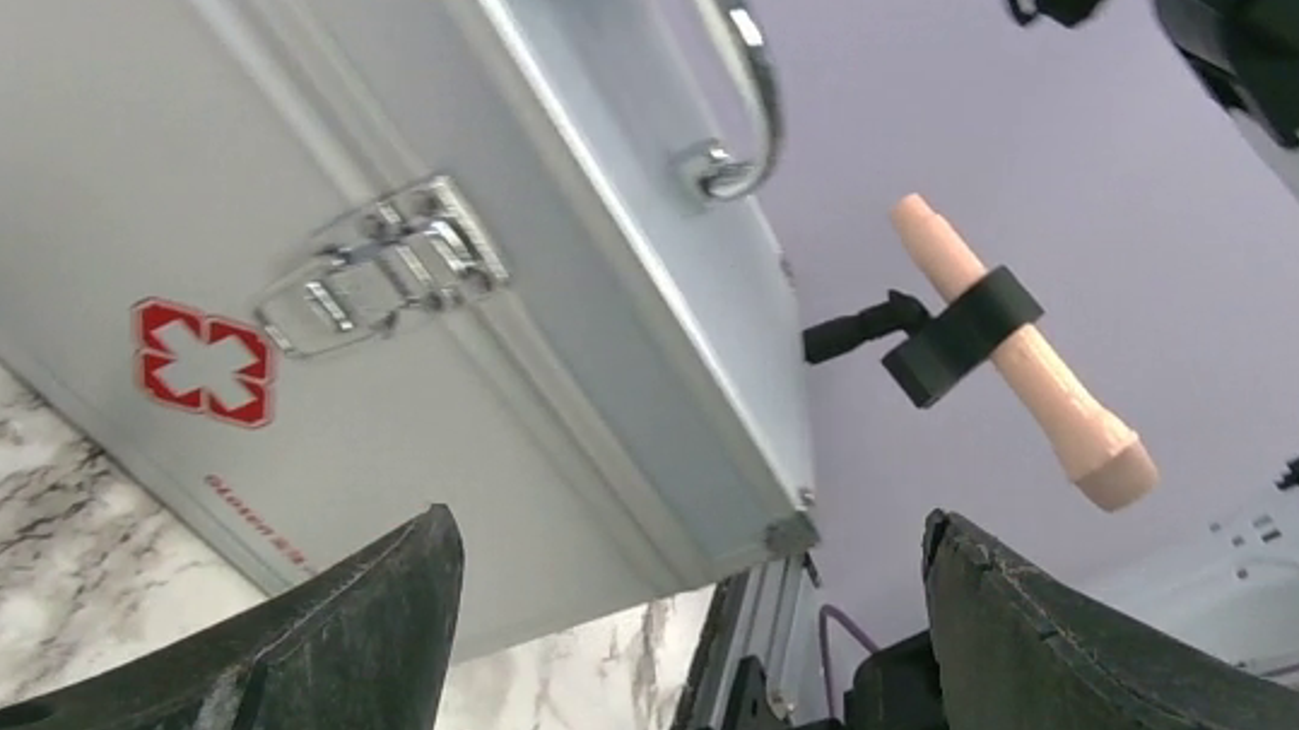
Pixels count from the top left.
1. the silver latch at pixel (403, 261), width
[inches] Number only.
1.1
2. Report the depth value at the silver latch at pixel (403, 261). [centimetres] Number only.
20.3
